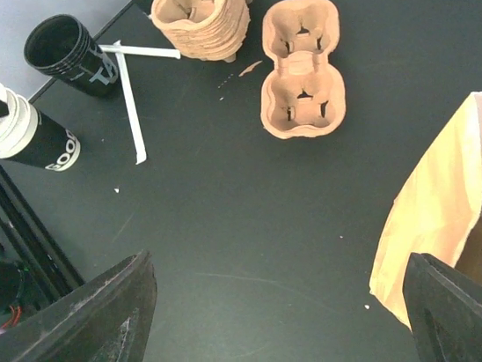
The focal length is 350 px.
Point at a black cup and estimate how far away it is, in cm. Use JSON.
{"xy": [61, 49], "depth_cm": 51.2}
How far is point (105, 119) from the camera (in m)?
0.54
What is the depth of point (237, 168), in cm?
46.6
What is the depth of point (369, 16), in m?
0.50
